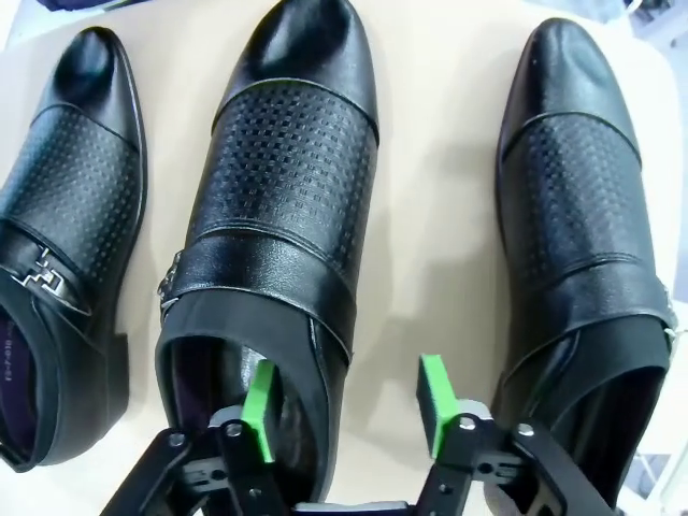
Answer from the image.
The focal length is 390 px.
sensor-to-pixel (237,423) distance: 10 centimetres
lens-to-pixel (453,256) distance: 20 centimetres
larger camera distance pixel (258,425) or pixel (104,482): Pixel (104,482)
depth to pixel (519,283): 16 centimetres
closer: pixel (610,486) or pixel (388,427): Pixel (610,486)
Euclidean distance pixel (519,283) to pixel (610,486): 11 centimetres
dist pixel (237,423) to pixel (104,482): 27 centimetres
